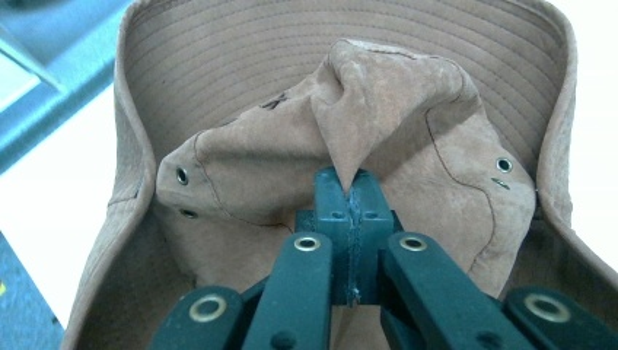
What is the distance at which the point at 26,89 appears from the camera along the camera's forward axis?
123.3 centimetres

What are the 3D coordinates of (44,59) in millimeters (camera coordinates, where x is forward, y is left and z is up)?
(1349, 1138, 500)

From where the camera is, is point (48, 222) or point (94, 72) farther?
point (94, 72)

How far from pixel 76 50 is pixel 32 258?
4.477 feet

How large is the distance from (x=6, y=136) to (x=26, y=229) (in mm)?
1197

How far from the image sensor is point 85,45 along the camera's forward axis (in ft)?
4.43

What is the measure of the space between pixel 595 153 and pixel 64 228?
585 millimetres

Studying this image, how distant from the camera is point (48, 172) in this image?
0.39m

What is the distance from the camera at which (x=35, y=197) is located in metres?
0.38

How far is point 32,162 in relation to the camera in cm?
39.6

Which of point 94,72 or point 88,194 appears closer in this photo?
point 88,194

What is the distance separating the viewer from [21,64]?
1.16 metres

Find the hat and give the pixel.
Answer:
(408, 139)

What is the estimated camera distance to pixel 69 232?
0.36m

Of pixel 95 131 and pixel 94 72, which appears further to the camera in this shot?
pixel 94 72

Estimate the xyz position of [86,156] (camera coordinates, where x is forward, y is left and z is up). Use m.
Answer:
(0.393, 0.278, 0.023)

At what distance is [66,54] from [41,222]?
1345 mm

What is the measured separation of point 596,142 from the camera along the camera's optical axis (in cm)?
33.0
